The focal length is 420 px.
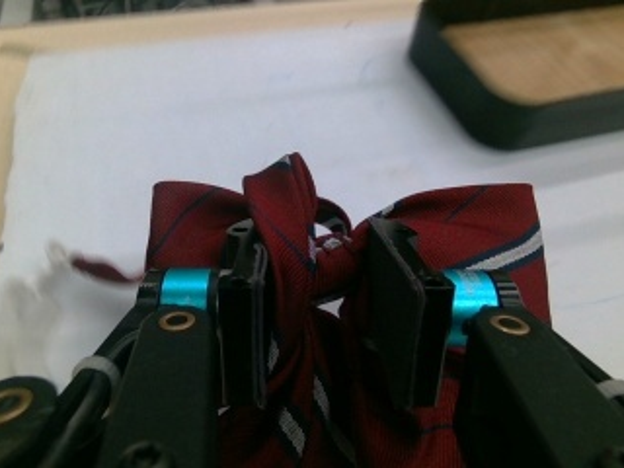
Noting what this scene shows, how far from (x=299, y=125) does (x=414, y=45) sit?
9.0 centimetres

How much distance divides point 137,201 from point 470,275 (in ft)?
0.469

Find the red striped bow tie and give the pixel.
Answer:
[437, 229]

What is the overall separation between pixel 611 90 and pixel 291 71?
0.508ft

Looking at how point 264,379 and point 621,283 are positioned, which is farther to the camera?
point 621,283

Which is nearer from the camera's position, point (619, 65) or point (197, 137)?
point (197, 137)

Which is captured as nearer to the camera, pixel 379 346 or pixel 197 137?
pixel 379 346

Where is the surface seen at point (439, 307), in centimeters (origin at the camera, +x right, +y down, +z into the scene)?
(2.1, 1.2, 7.4)

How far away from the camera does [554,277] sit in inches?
7.02

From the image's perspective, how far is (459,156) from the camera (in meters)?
0.214

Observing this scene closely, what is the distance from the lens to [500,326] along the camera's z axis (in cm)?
6.9

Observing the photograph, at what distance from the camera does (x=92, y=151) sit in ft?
0.628

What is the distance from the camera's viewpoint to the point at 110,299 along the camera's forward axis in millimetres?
150

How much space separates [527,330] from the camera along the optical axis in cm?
6.8

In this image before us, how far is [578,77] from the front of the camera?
24.9 centimetres

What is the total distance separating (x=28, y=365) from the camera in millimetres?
134

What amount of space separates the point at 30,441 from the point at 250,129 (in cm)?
18.1

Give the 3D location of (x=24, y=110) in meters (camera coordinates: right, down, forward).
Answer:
(-0.146, -0.063, 0.203)
